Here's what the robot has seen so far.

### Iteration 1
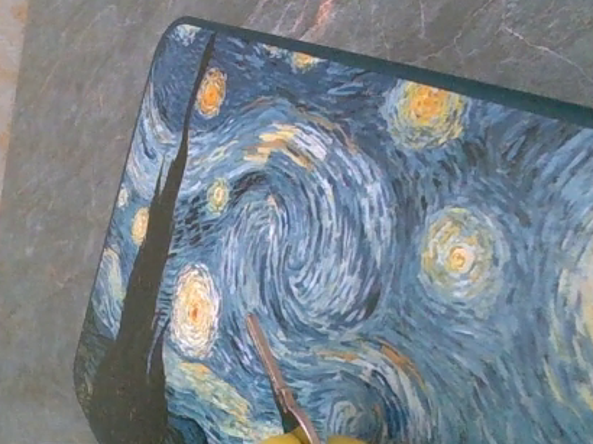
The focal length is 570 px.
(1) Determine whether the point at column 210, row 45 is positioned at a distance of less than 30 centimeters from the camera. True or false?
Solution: True
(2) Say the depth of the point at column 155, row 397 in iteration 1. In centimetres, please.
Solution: 14.9
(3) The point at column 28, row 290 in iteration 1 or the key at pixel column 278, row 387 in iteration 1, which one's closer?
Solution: key at pixel column 278, row 387 in iteration 1

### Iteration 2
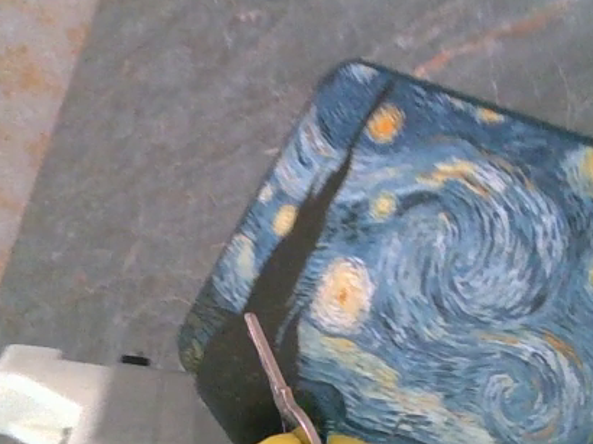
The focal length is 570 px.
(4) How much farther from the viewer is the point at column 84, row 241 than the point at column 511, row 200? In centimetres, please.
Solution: 33.5
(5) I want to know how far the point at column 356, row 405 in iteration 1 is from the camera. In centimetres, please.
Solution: 9.7

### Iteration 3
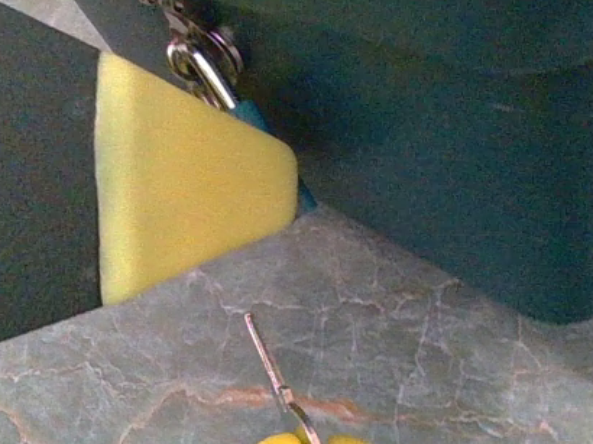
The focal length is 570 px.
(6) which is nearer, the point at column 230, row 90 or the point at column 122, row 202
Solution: point at column 122, row 202
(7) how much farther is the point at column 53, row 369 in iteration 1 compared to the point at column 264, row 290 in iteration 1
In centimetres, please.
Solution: 29.1
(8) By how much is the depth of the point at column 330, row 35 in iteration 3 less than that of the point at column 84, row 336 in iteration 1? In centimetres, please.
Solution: 10.1
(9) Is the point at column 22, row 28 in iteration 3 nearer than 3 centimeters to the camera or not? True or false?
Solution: False
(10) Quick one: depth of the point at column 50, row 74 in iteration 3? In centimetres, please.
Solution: 7.7
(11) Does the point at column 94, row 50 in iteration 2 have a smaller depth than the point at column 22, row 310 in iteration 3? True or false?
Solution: False
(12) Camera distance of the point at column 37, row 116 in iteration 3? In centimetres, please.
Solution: 7.7
